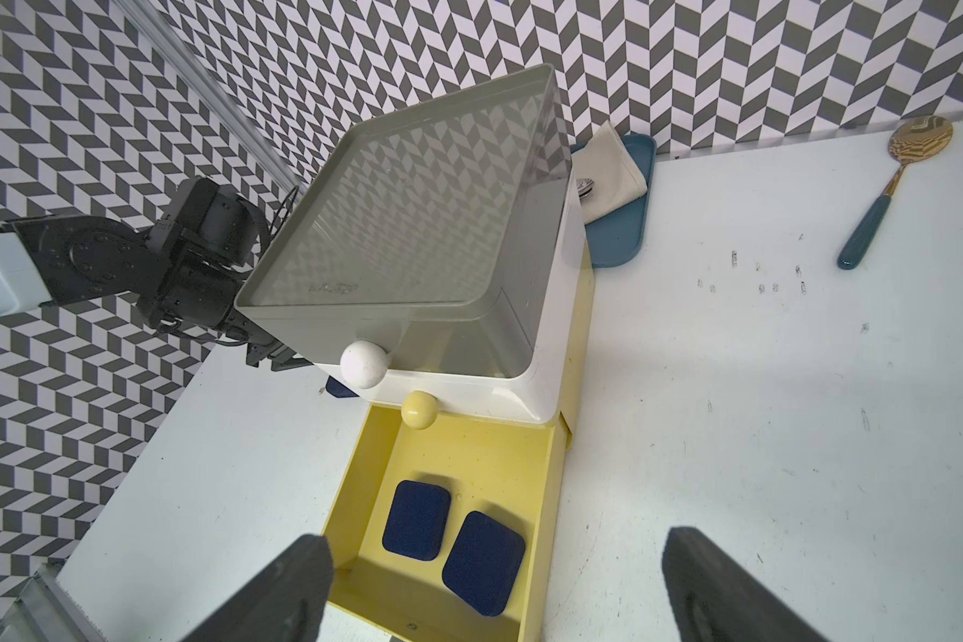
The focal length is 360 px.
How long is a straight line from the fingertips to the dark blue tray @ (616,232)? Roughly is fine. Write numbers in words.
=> Forty-one centimetres.
